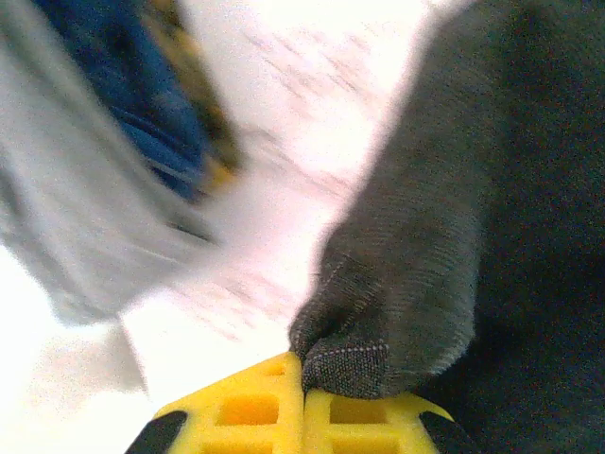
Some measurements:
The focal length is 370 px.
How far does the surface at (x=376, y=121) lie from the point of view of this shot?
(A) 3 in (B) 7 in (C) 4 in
B

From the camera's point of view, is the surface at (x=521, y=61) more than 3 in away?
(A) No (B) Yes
B

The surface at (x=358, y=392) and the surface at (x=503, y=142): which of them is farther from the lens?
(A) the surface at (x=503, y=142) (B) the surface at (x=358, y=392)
A

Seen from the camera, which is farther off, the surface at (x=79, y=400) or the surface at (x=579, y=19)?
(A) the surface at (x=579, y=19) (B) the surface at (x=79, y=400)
B

